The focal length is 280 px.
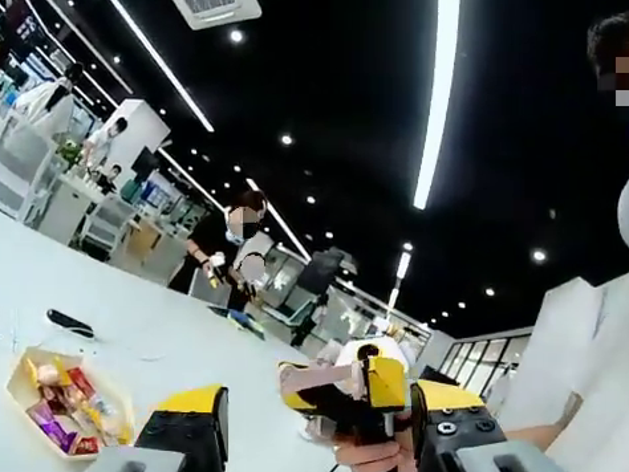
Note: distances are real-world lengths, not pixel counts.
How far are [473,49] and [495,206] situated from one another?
1701 mm

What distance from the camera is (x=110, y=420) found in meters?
0.245

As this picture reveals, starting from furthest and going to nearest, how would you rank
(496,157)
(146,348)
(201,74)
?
(201,74), (496,157), (146,348)

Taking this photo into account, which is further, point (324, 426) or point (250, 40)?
point (250, 40)

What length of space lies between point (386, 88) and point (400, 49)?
0.455 meters

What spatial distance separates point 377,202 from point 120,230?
10.782 feet

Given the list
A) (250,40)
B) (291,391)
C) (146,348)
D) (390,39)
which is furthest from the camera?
(250,40)

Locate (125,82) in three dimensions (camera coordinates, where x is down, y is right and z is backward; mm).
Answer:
(-3181, -3785, -4084)

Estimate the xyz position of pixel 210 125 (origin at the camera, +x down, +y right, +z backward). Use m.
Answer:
(-1.804, -1.665, -4.059)

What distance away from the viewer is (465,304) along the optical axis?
464.4 centimetres

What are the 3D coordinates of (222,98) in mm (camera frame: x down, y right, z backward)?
(-1970, -1299, -3505)

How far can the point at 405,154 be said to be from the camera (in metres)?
2.797

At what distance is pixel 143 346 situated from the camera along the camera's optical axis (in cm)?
57.8

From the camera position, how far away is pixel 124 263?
11.734 feet

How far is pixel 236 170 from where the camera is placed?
206.39 inches

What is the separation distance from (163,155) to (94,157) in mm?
2313

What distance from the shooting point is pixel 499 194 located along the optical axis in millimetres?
2361

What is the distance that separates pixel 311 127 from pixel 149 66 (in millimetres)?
3206

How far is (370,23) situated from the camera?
1.655 meters

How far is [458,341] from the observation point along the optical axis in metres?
5.684

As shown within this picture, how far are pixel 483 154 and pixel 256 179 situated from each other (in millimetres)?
4042

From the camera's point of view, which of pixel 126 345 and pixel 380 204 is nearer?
pixel 126 345

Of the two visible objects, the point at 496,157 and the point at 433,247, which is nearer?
the point at 496,157
